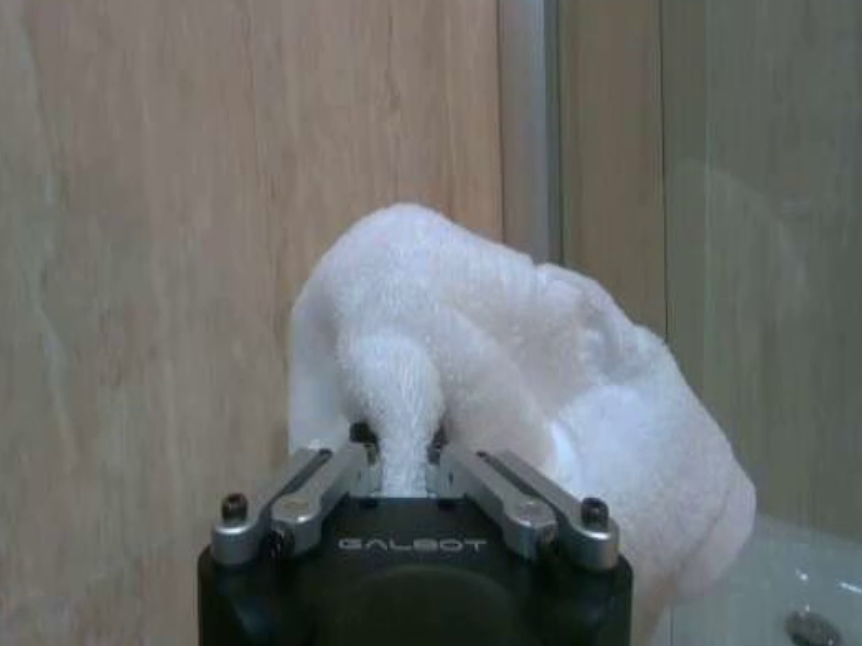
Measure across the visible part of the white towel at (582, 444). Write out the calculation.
Actual span ≈ 19.4 cm
Edges: (305, 284), (745, 538)
Apparent span = √((745 - 305)² + (538 - 284)²) = 508 px
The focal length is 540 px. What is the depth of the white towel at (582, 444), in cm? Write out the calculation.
Depth = focal length · actual span / apparent span = 540 · 19.4 / 508 = 20.6 cm
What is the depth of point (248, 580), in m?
0.113
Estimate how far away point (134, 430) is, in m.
0.243
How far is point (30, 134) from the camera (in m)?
0.208
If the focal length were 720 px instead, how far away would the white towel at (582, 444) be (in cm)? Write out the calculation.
Depth = focal length · actual span / apparent span = 720 · 19.4 / 508 = 27.5 cm
